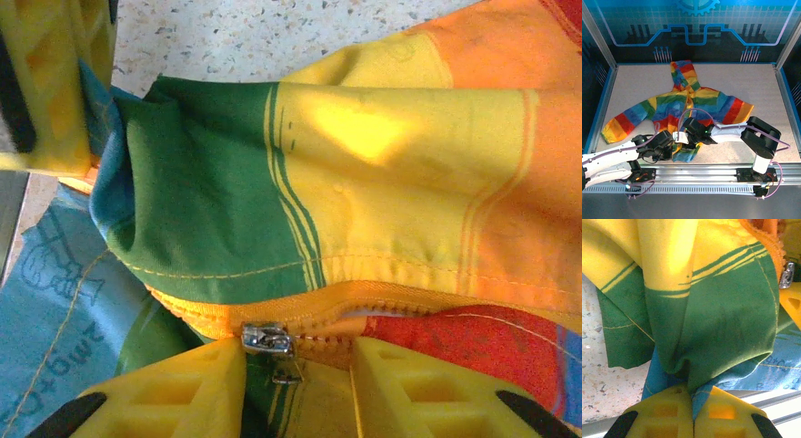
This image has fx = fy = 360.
- the slider at (265, 340) camera range (cm): 8.5
- depth reading for point (391, 161) (cm): 9.6
- point (202, 148) depth (from camera) (cm): 9.2
- distance point (329, 105) to the slider at (265, 340) (cm): 6.0
- sensor-to-point (306, 190) distance (cm): 9.5
